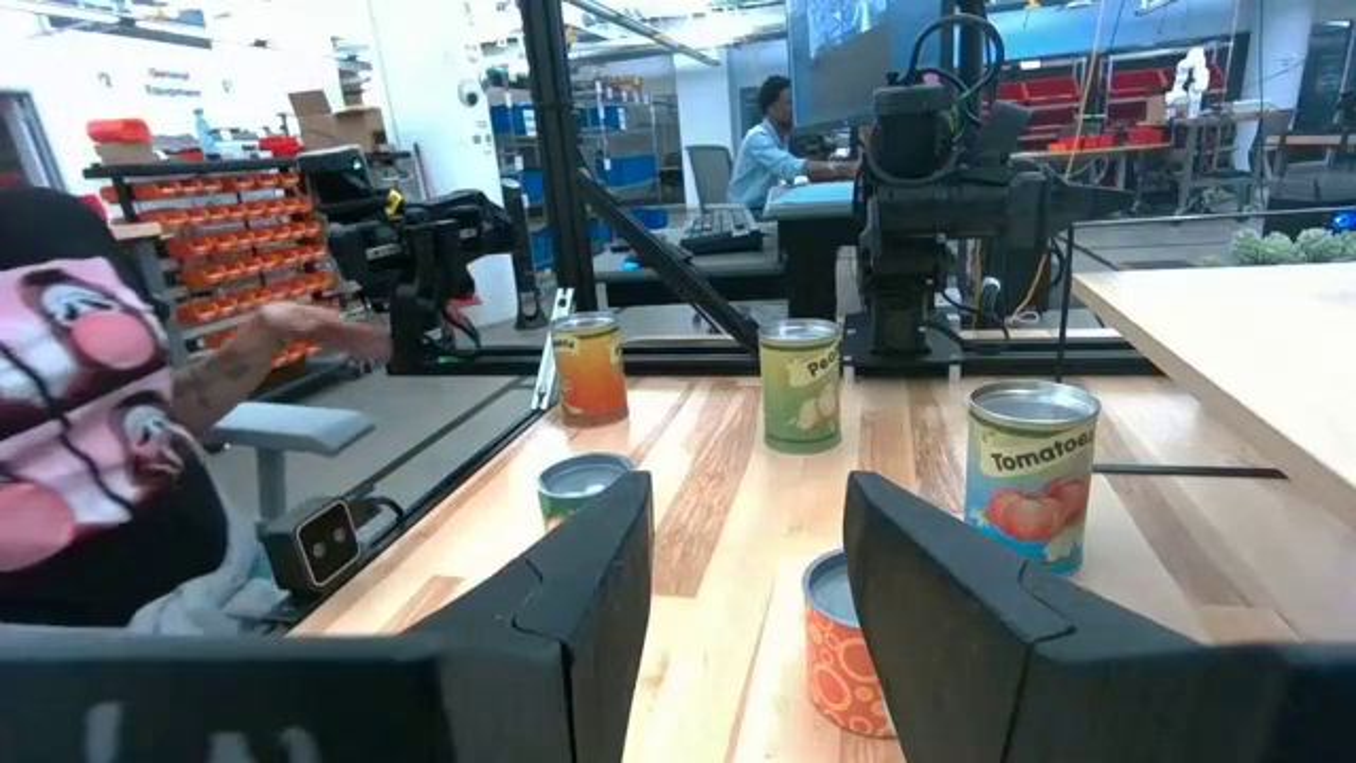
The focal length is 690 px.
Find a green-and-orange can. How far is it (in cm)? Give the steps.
Position in the image: (585, 335)
Edge pixels: (582, 313), (598, 422)
Size in pixels = √((598 - 582)² + (422 - 313)²) = 110 px
Actual size ≈ 10.8 cm
Distance = focal length × actual size / size in pixels = 690 × 10.8 / 110 = 67.7 cm
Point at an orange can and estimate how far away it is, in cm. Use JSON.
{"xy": [844, 685], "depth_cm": 29.7}
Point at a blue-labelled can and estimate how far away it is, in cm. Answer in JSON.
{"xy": [1032, 416], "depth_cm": 37.1}
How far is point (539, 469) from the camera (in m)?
0.598
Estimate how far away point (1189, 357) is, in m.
0.300
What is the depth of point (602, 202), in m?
0.788
